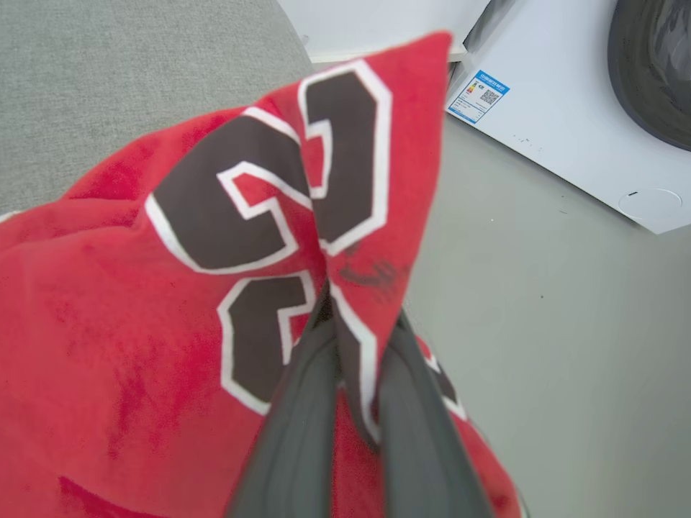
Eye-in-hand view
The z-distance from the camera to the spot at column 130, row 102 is 7.5 inches.
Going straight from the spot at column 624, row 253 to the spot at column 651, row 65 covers 19.7 inches.
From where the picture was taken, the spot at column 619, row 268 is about 32.6 inches away.
